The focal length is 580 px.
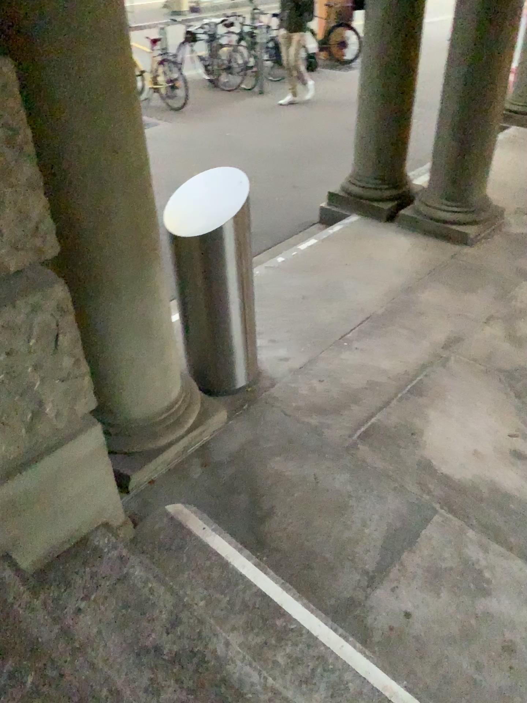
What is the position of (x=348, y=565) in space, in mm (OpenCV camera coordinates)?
(320, 823, 2160)

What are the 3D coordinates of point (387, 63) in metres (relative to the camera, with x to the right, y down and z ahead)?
(0.88, -1.99, 4.12)

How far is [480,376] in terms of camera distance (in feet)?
9.92

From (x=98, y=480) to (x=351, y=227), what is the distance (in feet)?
10.5

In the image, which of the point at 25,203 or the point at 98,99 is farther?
the point at 98,99

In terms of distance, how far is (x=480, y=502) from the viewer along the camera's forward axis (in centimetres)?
238

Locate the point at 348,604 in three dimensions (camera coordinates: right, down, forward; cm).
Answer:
(30, 91, 204)

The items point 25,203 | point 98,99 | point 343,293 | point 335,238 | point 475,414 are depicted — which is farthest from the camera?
point 335,238

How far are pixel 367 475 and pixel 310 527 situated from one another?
378 millimetres

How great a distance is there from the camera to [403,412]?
2828 millimetres

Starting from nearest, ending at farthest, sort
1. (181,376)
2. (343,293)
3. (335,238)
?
(181,376) < (343,293) < (335,238)

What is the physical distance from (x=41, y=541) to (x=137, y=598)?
13.5 inches

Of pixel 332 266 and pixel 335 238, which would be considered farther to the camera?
pixel 335 238

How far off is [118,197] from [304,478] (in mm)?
1381

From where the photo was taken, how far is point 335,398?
2.91 meters

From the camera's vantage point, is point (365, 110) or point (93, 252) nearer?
point (93, 252)

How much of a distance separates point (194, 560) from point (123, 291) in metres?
0.99

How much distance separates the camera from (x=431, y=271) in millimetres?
3932

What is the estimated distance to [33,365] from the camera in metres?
1.51

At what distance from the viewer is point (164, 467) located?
2.54 m

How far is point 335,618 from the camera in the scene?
1.99 m

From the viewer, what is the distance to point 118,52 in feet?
5.74

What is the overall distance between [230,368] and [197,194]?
834mm
